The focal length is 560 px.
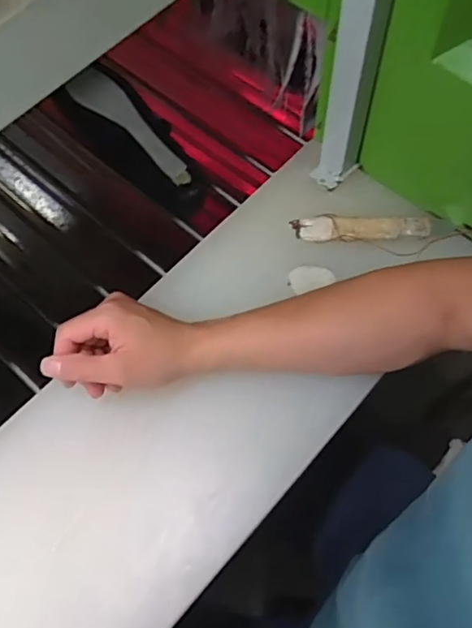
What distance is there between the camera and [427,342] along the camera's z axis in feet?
1.613

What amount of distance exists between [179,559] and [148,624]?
0.056m

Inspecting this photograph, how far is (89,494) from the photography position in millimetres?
502

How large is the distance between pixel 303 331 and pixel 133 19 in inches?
10.99

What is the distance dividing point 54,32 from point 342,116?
1.035 feet

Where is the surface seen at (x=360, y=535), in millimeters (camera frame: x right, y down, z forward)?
(154, 276, 694)

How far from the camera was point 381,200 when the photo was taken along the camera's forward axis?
634 millimetres

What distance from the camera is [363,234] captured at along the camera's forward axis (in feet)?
1.966

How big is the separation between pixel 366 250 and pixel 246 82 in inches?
13.75

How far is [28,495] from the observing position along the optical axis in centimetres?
50.5

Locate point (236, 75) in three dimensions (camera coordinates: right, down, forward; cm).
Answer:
(0.1, -32.9, 78.3)

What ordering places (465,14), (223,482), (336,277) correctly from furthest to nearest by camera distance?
1. (336,277)
2. (223,482)
3. (465,14)

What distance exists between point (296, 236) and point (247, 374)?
0.546 ft

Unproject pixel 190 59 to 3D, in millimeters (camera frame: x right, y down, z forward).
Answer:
(-61, -341, 764)

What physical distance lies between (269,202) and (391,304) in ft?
0.657

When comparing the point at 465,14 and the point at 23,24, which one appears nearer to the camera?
the point at 23,24

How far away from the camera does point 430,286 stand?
0.493 metres

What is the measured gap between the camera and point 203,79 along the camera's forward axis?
799 millimetres

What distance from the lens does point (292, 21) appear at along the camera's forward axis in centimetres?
67.0

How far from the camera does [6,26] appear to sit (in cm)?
33.4

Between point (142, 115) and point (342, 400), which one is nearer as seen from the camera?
point (342, 400)

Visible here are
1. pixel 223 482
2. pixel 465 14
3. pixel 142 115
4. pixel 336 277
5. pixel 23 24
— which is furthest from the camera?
pixel 142 115
